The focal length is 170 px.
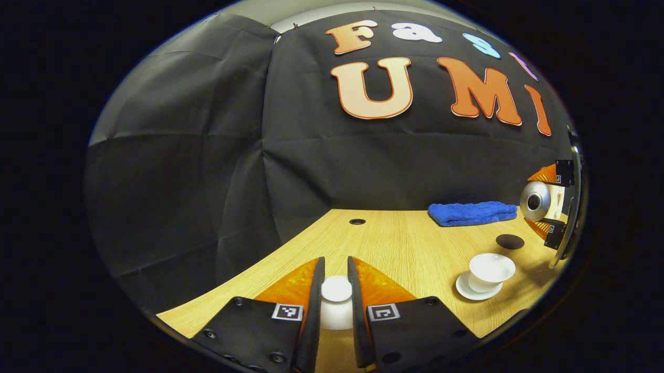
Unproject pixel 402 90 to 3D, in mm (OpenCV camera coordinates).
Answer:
(263, -409, 491)

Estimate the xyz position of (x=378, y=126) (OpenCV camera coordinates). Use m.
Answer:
(0.170, -0.252, 0.571)

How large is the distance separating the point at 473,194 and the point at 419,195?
23.8 centimetres

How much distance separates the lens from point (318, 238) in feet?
1.464

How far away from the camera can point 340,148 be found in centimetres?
63.8

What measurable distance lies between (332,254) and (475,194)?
1.938ft

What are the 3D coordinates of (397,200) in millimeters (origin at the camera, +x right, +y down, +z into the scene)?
(252, 62, 616)

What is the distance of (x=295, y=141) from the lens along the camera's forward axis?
0.663 metres

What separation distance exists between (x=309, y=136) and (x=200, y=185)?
0.466 m

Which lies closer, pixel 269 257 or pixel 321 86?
pixel 269 257

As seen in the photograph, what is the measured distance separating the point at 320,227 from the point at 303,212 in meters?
0.210

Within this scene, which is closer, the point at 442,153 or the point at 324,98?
the point at 442,153

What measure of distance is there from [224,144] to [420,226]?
0.718 m

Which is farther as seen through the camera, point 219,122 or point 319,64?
point 319,64

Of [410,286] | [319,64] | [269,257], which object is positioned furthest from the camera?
[319,64]

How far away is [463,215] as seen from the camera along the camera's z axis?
16.25 inches

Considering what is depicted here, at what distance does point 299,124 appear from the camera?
0.655 metres

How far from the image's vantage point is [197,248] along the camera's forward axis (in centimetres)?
36.4

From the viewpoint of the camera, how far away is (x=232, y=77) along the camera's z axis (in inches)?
16.71

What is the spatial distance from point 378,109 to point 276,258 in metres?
0.628

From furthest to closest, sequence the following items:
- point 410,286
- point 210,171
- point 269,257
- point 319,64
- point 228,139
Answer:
point 319,64 > point 228,139 > point 210,171 > point 269,257 > point 410,286

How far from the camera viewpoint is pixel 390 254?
1.074 feet

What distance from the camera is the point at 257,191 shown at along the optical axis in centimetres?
64.6
